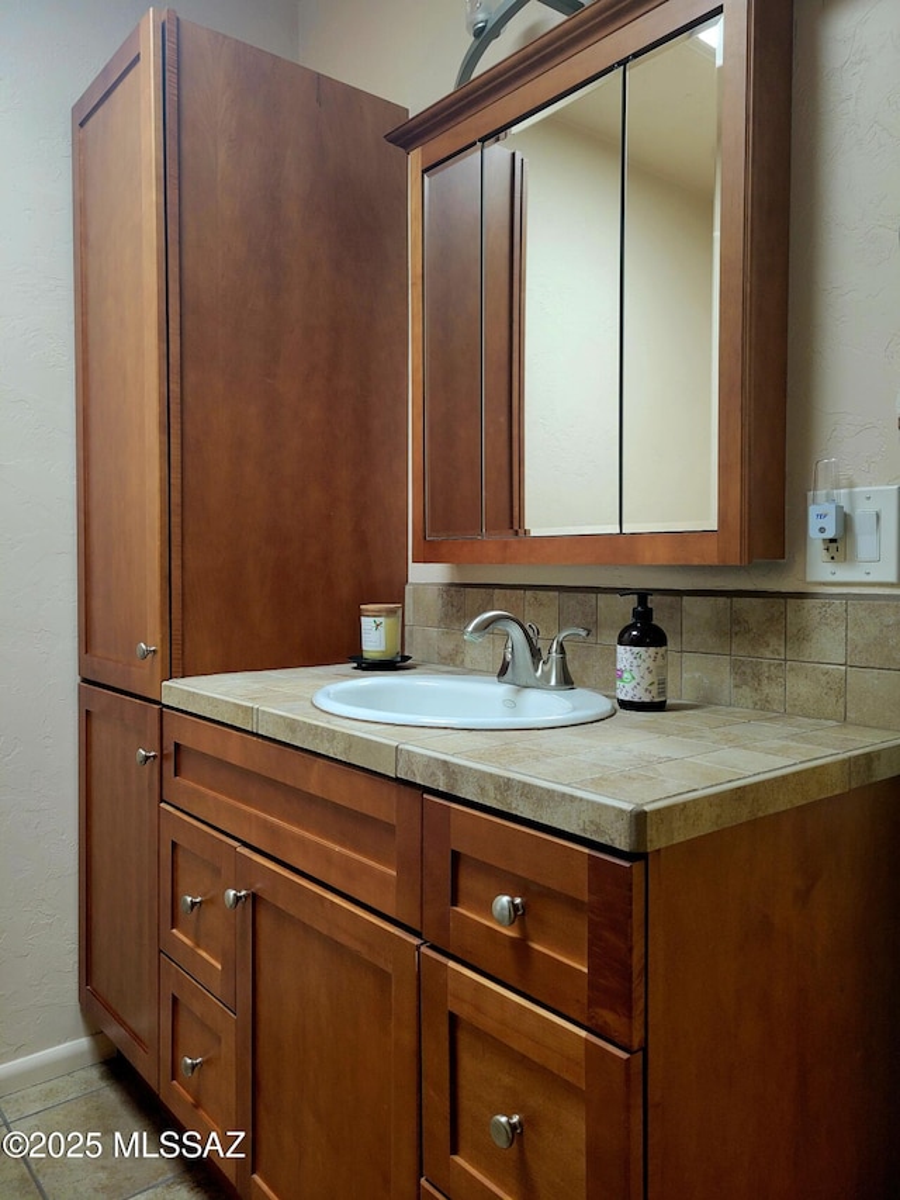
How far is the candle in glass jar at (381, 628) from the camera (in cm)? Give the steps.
Edge pixels: (381, 604), (381, 660)
Actual size ≈ 10.8 cm
Size in the image = 660 - 604 = 56 px
Focal length ≈ 900 px
Depth = focal length × actual size / size in the image = 900 × 10.8 / 56 = 173.6 cm
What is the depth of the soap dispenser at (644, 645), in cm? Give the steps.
Edge pixels: (643, 593), (640, 711)
Actual size ≈ 16.6 cm
Size in the image = √((643 - 640)² + (711 - 593)²) = 118 px
Depth = focal length × actual size / size in the image = 900 × 16.6 / 118 = 126.6 cm
